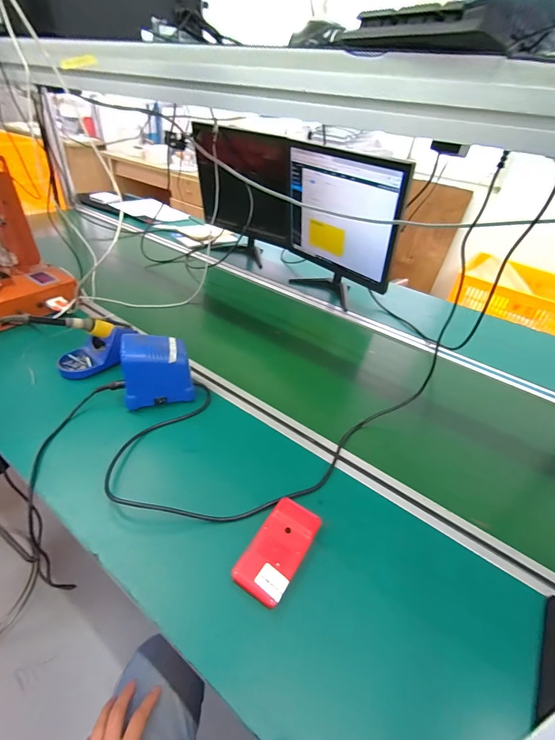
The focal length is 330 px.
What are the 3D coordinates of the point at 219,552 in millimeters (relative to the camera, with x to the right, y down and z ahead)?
(-73, 230, 422)

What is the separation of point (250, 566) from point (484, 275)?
6.953ft

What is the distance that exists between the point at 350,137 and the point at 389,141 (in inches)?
17.19

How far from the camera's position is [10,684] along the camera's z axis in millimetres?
854

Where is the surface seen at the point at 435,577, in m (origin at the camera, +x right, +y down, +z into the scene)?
(0.200, 0.262, 0.425)

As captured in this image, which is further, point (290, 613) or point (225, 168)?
point (225, 168)

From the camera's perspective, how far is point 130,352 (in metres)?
0.533

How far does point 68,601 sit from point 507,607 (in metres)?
1.095

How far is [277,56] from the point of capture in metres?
0.356

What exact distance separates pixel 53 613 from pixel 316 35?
4.498ft

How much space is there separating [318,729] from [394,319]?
33.53 inches

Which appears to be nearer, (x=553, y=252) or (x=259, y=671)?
(x=259, y=671)

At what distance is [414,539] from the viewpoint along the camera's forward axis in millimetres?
454

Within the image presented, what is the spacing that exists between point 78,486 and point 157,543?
15.4 cm

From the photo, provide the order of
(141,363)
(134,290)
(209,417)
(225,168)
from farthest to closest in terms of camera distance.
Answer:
(134,290)
(225,168)
(209,417)
(141,363)

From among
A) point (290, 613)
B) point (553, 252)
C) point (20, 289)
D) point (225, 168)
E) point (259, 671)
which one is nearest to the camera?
point (259, 671)

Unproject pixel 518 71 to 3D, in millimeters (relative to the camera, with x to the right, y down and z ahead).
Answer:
(183, -227, 254)

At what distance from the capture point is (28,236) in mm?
794

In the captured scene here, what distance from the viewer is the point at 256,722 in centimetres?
31.1

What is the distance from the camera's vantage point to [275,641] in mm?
357

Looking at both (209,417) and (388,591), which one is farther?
(209,417)

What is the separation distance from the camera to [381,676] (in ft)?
1.171

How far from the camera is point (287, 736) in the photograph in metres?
0.304
